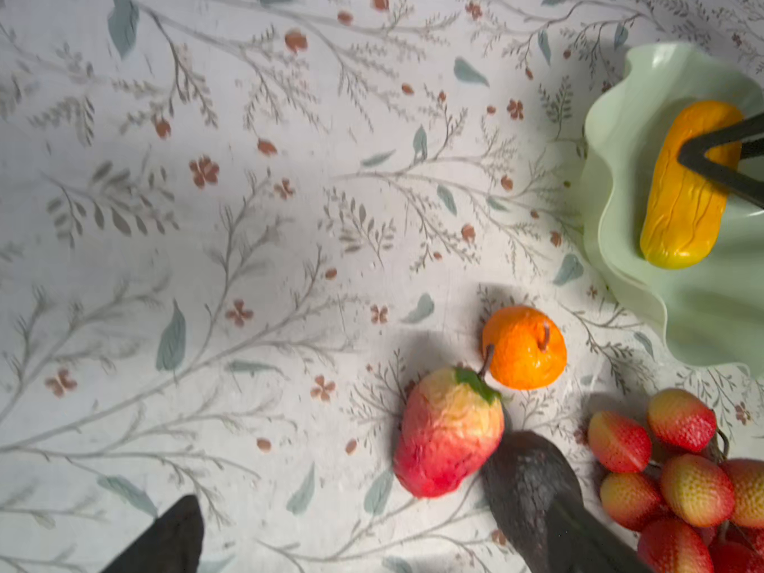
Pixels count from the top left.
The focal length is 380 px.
Select the object closer to the gripper's fingertips: the big orange near (521, 332) or the red strawberry-like fruit near (618, 440).
A. the red strawberry-like fruit B. the big orange
Answer:
B
To bring the fruit bowl near (727, 309) to the avocado, should the robot move it toward the left or the right side of the image?
A. left B. right
Answer:
A
left or right: gripper position relative to the long yellow fruit near (685, 206) in the image?
A. right B. left
Answer:
B
In the camera image, is the fruit bowl near (727, 309) up or down from the avocado?
A. down B. up
Answer:
B
Advancing 500 mm: do the gripper fingertips pass the long yellow fruit near (685, 206)?
A. Yes B. No
Answer:
A
On the screen, to get to the avocado, which vertical direction does the long yellow fruit near (685, 206) need to take?
A. down B. up
Answer:
A
